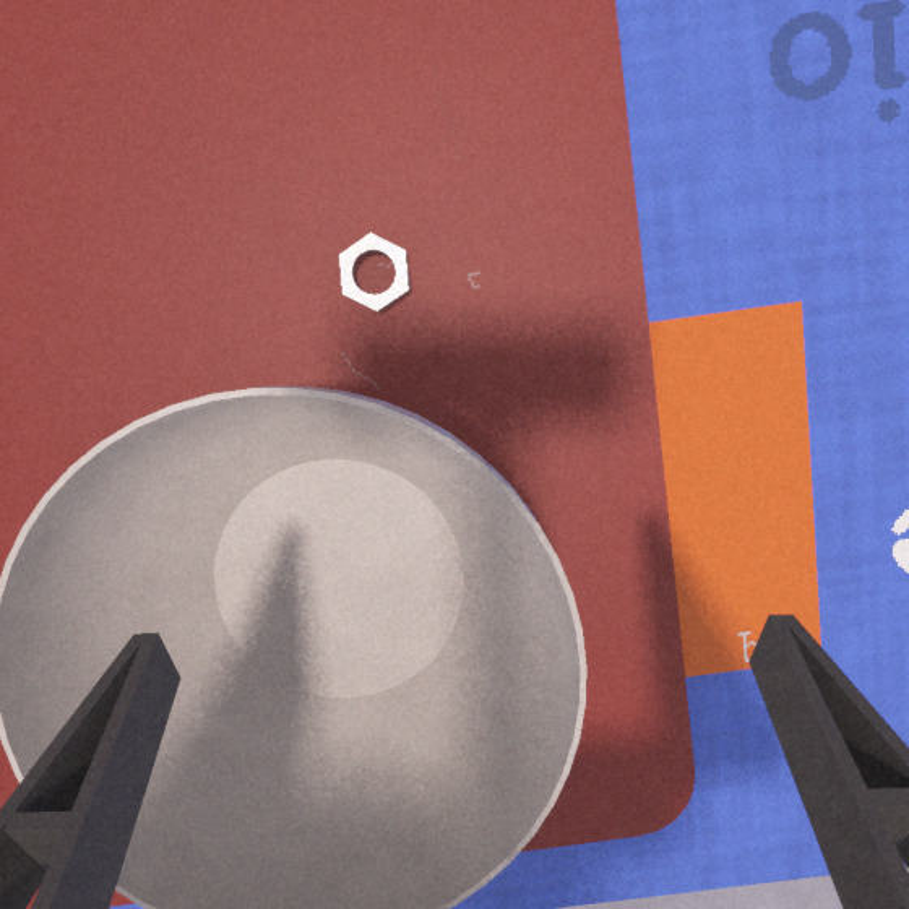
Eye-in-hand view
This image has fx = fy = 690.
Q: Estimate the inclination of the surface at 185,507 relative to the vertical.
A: 32°
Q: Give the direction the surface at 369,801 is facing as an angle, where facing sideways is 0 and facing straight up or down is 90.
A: 23°
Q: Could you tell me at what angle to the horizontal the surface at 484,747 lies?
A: 71°
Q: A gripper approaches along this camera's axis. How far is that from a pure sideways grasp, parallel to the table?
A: 81°
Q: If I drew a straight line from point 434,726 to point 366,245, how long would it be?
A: 123 millimeters
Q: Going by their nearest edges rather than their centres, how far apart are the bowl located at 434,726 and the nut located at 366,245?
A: 28 millimeters
